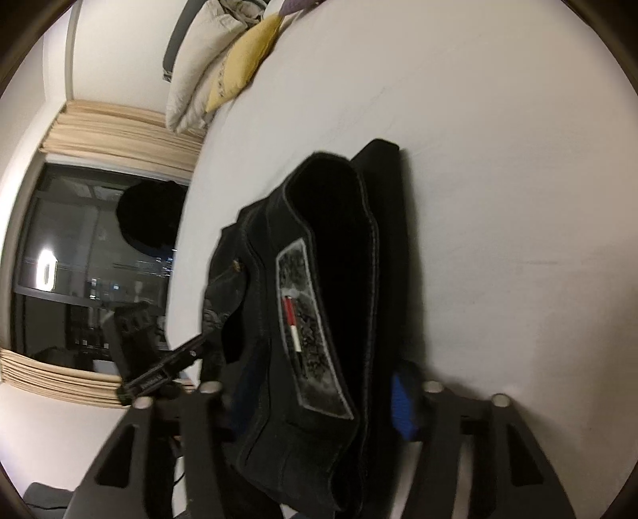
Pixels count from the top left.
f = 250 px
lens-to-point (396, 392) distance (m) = 0.077
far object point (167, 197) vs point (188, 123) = point (167, 197)
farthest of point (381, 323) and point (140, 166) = point (140, 166)
